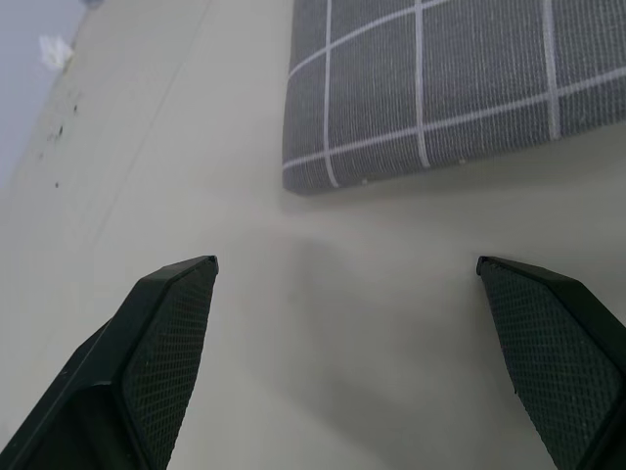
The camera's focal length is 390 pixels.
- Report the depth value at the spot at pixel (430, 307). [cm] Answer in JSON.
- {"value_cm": 10.1}
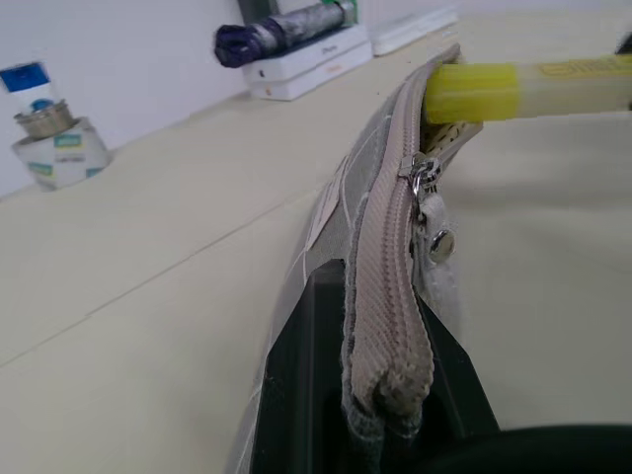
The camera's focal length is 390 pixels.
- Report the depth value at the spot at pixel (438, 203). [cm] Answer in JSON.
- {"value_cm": 8.3}
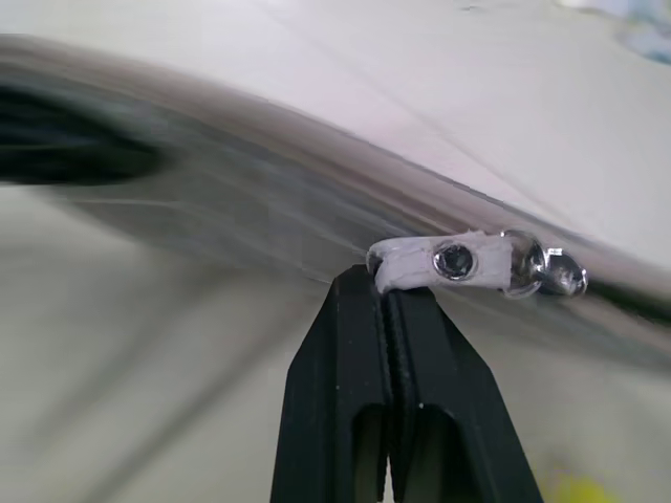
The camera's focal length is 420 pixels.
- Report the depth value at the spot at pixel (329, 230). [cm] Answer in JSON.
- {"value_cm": 9.3}
